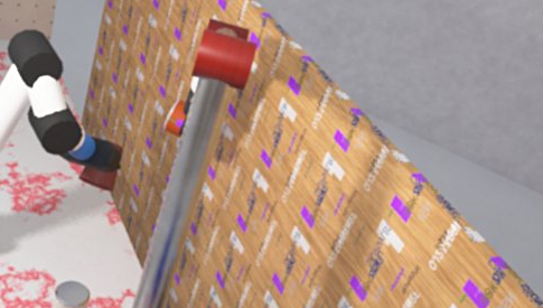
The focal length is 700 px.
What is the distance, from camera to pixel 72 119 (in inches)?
48.33

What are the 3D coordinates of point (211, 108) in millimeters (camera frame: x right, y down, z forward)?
(-85, -64, 976)

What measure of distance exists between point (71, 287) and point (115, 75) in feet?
3.47

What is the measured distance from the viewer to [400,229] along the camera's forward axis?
111.6 cm

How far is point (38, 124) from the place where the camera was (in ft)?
4.01

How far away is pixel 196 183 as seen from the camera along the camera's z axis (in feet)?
3.40

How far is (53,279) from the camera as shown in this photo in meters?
1.45

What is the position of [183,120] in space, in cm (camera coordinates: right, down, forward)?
(-18.7, -7.1, 146.8)

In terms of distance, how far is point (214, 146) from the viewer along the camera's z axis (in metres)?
1.02

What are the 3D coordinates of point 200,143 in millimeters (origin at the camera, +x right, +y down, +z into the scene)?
(-101, -14, 1002)

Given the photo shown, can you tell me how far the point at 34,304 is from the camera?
138.1 centimetres

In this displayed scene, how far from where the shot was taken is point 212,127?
993mm

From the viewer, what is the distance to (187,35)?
174.6cm
